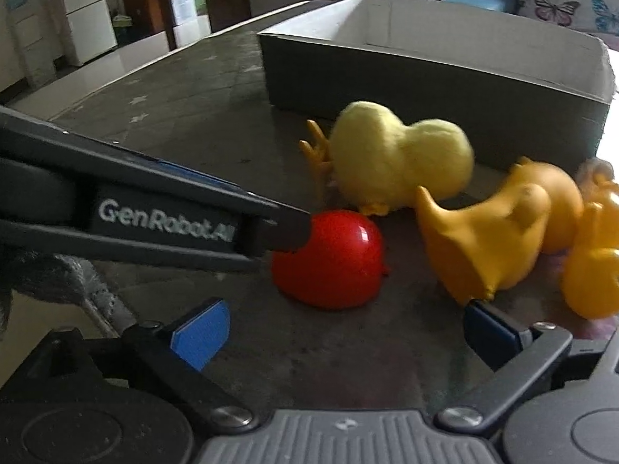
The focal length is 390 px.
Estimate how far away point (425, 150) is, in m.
0.202
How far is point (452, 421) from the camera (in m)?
0.056
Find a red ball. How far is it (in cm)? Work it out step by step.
Location: (339, 272)
Endpoints: (272, 259), (383, 259)
Span in pixels = 383 - 272 = 111 px
True span ≈ 5.5 cm
Distance = focal length * true span / span in pixels = 390 * 5.5 / 111 = 19.3 cm
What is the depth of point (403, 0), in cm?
40.3
